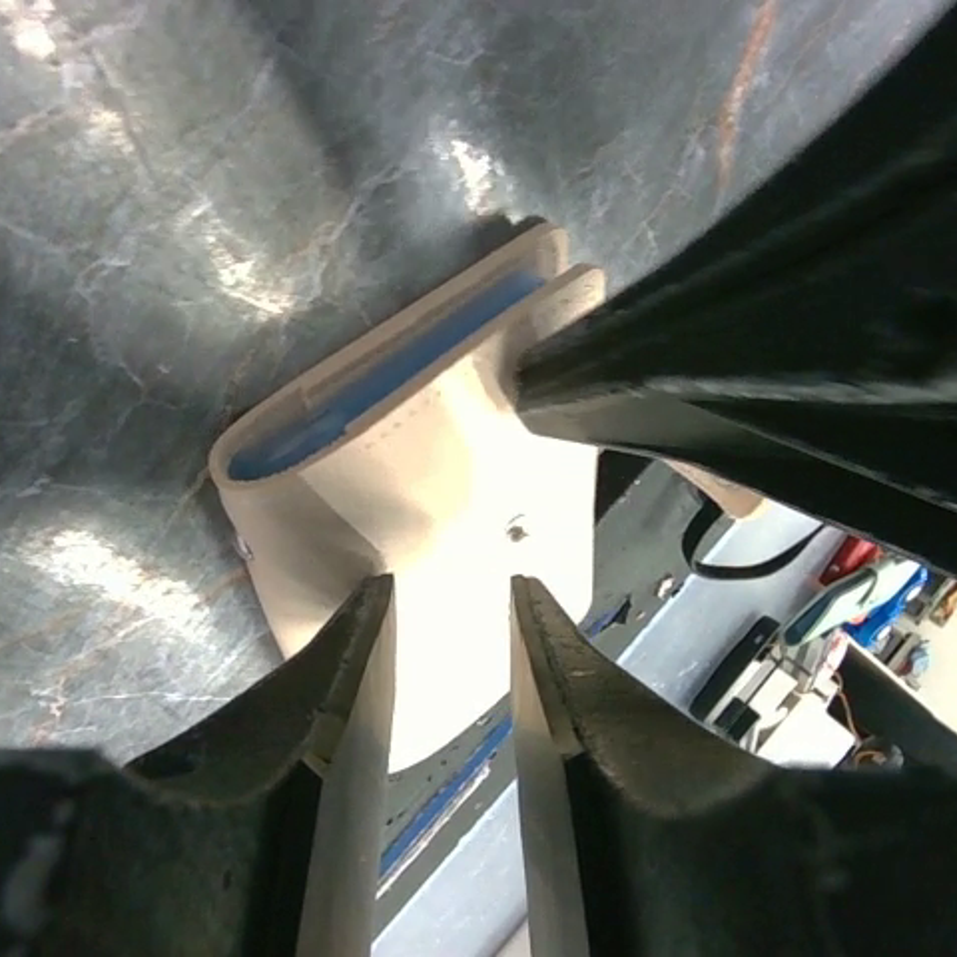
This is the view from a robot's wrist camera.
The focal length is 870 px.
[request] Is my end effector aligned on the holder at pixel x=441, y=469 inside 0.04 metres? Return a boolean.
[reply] True
